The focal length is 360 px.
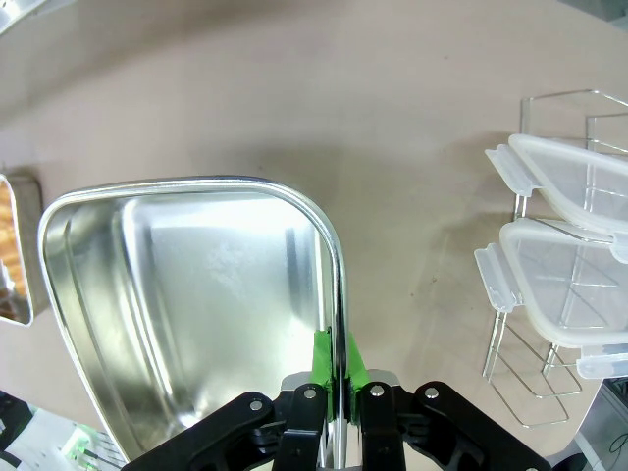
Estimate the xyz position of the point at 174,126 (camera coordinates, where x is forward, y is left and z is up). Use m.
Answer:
(0.306, 0.132, 0.111)

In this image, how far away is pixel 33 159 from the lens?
323 millimetres

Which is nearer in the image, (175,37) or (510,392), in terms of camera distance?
(175,37)

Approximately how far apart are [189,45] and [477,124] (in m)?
0.28

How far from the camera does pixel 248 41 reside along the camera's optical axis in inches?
11.12

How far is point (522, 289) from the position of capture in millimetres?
207

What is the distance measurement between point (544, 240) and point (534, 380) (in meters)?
0.18

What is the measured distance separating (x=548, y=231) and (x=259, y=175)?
0.29 meters

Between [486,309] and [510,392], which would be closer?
[486,309]

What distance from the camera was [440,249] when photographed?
0.32 m

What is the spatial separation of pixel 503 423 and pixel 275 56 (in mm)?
496

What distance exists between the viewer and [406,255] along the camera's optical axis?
0.32 metres

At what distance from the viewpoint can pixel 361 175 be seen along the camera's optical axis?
308 mm

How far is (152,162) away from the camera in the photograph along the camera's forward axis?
31.7 centimetres

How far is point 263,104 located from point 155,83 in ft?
0.37

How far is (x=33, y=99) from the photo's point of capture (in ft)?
1.00

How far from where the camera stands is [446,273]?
326mm

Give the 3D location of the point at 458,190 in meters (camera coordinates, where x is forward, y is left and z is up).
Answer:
(0.305, -0.132, 0.049)

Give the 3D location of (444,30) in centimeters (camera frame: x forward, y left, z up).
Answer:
(26.7, -11.8, 19.3)

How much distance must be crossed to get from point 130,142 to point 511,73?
37.6cm
